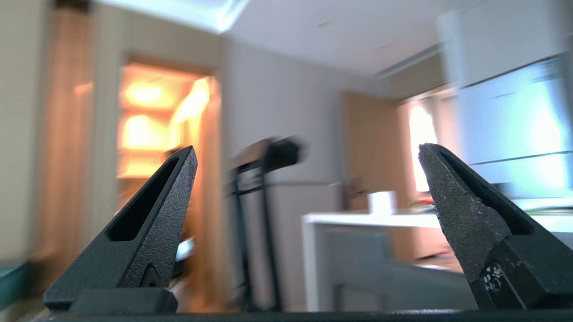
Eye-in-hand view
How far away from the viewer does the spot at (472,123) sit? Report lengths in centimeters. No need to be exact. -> 239 cm
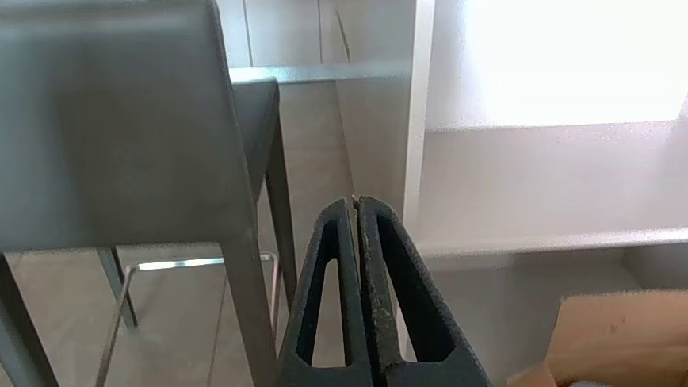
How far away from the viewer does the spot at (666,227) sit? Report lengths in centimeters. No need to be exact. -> 66 cm
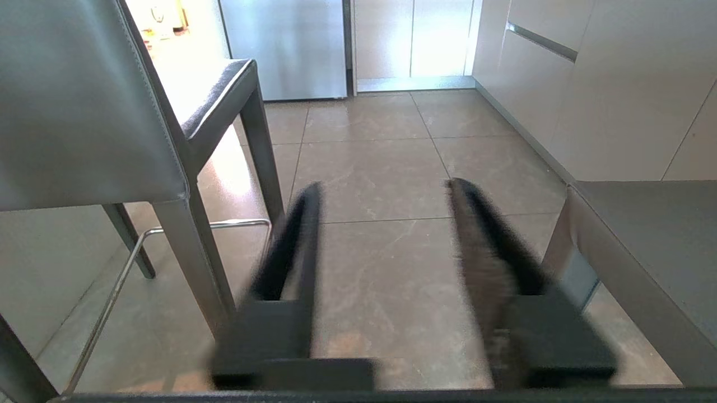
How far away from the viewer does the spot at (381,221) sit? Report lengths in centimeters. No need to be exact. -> 116 cm
